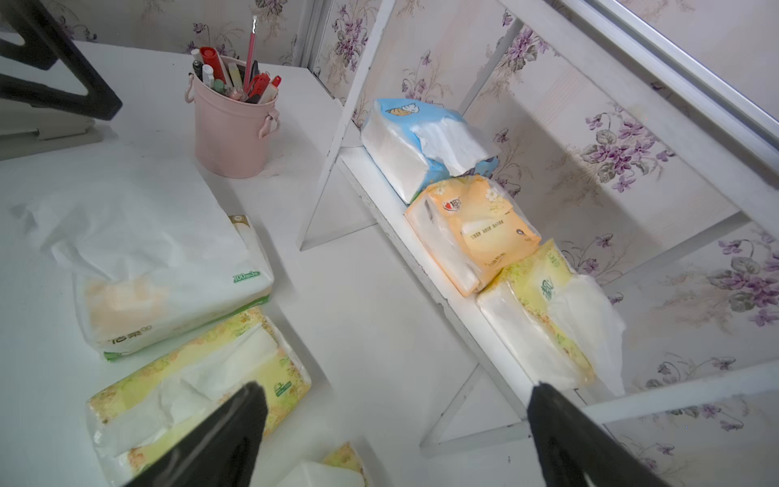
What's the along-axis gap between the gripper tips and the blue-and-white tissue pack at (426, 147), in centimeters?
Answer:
Around 20.6 cm
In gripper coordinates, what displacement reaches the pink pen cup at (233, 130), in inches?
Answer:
8.2 in to the left, 2.0 in up, 12.2 in forward
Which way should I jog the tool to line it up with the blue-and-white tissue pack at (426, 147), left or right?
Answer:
Right
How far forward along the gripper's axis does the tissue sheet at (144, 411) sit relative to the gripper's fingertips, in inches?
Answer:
Around 2.3 in
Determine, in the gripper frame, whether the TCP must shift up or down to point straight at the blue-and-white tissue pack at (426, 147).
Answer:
Up
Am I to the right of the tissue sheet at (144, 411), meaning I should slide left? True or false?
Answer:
True
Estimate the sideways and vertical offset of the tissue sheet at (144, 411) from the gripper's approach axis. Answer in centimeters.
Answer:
17.5 cm to the left, 9.7 cm down
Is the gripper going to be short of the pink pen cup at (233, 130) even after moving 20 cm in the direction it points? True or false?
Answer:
True
